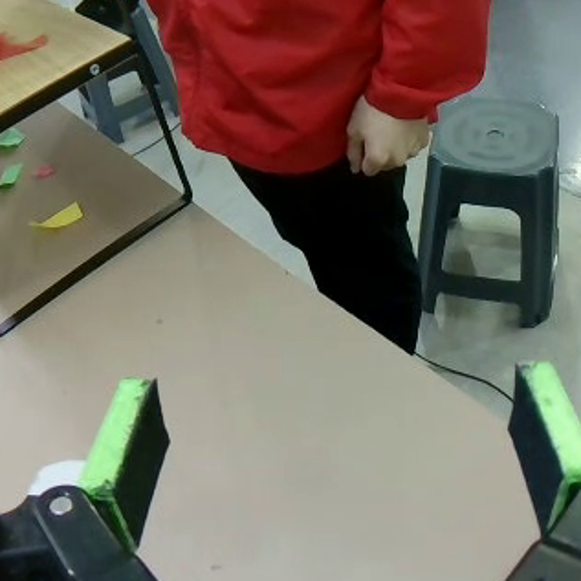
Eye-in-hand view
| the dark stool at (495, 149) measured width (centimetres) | 27.4 |
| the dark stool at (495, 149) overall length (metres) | 0.432 |
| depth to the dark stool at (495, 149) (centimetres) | 128.4 |
